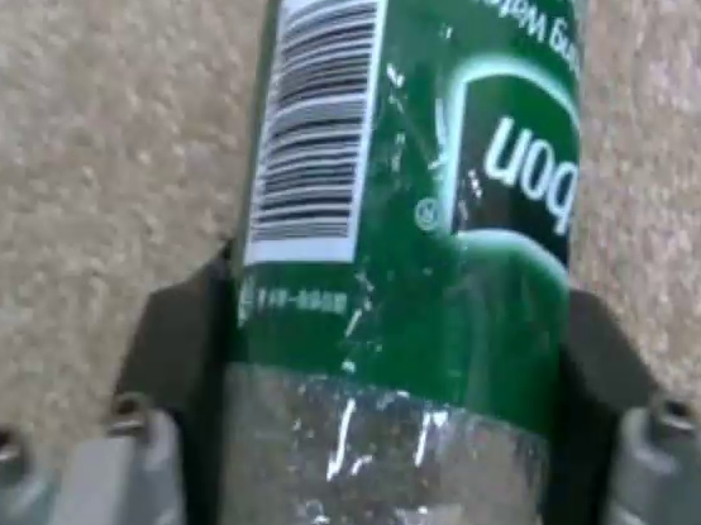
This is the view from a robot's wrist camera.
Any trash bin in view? No
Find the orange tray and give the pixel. No orange tray visible
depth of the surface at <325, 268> 96 mm
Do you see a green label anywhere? Yes
